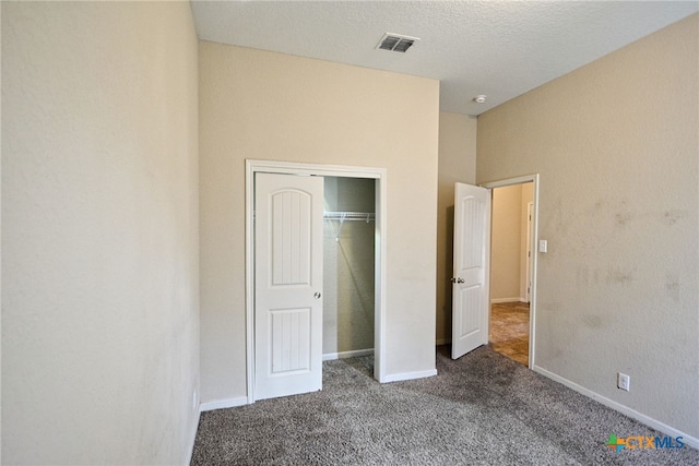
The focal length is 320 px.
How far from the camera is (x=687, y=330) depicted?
227 cm

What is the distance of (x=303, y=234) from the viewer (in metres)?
2.94

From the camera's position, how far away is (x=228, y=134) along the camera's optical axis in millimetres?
2658

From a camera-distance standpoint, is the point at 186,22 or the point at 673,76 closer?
the point at 186,22

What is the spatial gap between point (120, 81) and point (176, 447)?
1.74m

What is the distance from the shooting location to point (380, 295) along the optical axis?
3.15 meters

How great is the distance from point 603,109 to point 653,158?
63 centimetres

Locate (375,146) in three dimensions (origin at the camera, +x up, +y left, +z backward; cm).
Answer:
(84, -25, -310)

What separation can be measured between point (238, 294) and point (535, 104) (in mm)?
3617

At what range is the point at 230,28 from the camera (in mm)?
2424

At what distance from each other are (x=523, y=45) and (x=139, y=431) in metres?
3.46

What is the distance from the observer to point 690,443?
2219 mm

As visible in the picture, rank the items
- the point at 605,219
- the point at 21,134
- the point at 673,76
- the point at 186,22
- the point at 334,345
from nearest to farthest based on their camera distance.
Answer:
1. the point at 21,134
2. the point at 186,22
3. the point at 673,76
4. the point at 605,219
5. the point at 334,345

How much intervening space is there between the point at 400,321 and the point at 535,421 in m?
1.33

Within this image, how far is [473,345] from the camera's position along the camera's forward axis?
4.02 meters

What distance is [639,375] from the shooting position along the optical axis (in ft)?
8.33

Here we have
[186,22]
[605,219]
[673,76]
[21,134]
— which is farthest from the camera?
[605,219]

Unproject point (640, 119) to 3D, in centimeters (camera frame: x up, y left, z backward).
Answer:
(91, -233, -256)

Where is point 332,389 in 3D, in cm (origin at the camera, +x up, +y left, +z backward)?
(-148, 16, -302)

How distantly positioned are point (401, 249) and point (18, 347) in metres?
2.90

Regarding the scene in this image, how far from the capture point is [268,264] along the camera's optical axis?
2842 mm

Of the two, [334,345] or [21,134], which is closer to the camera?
[21,134]

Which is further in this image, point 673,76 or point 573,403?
point 573,403
